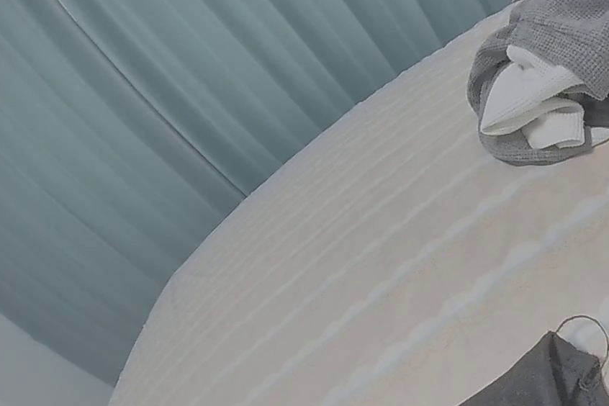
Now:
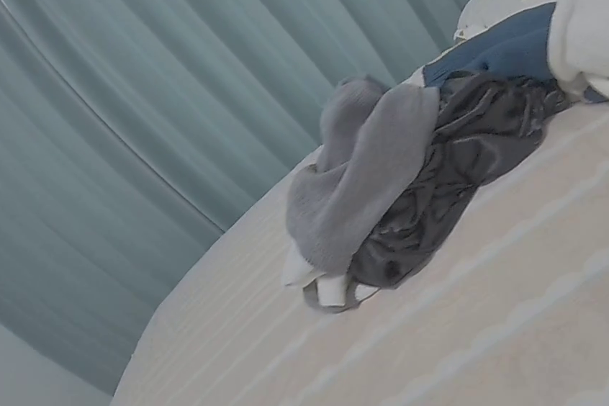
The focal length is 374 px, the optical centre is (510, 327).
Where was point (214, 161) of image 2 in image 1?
[240, 121]
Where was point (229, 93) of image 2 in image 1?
[263, 47]
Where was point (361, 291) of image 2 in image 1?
[596, 133]
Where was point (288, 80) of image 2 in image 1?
[328, 37]
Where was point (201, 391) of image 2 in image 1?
[299, 301]
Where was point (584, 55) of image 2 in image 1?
out of view
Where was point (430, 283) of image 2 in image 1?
out of view
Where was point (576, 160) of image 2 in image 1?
out of view
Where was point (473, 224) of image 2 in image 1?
out of view
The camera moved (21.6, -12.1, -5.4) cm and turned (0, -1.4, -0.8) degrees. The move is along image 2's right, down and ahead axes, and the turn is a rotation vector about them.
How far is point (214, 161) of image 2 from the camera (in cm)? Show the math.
Match in image 1: (240, 121)
Lens distortion: too large to triangulate
Depth by eye ≈ 118.3 cm
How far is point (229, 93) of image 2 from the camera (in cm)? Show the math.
Match in image 1: (263, 47)
Lens distortion: too large to triangulate
Depth by eye ≈ 104.3 cm
